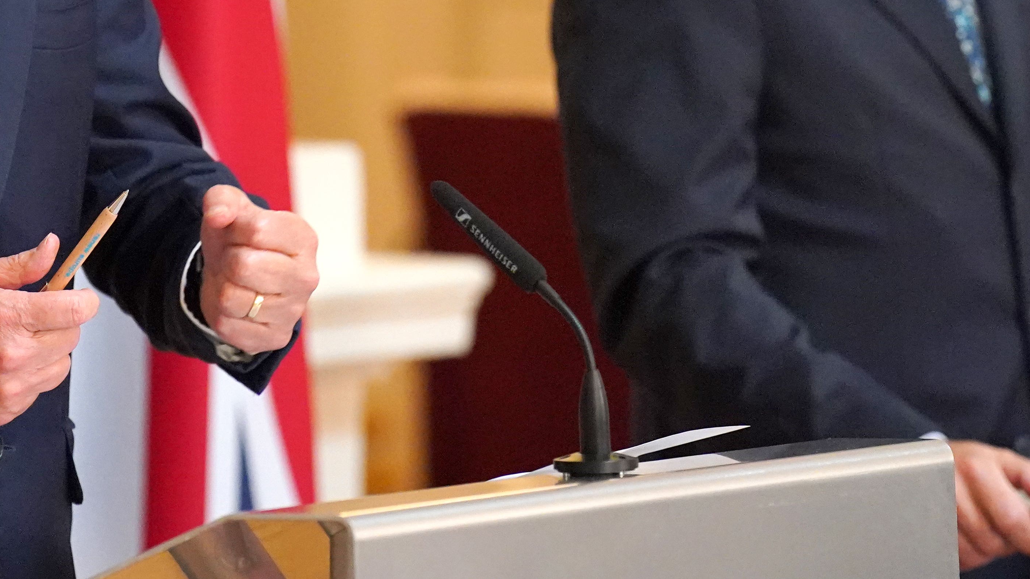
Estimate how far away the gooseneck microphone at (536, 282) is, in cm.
286.9
